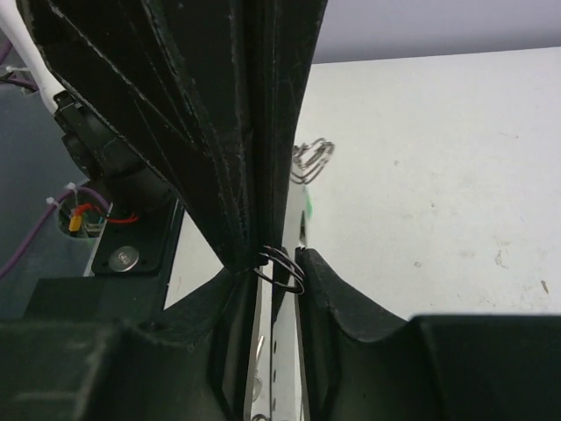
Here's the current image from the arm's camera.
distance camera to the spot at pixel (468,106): 50.0 centimeters
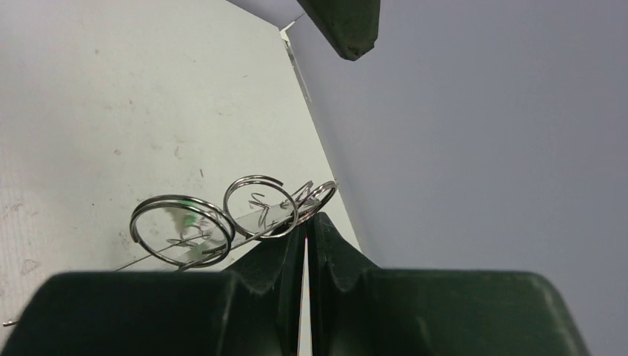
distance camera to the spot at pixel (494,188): 58.9 centimeters
